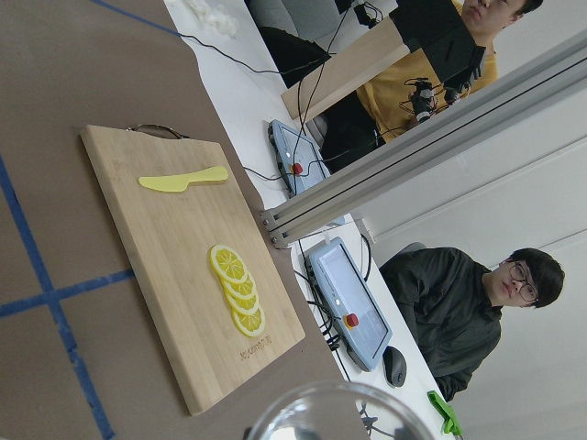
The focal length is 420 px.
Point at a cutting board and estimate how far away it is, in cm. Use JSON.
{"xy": [168, 229], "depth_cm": 49.5}
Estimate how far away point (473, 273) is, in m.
1.526
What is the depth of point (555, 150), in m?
2.163
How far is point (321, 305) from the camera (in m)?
0.918
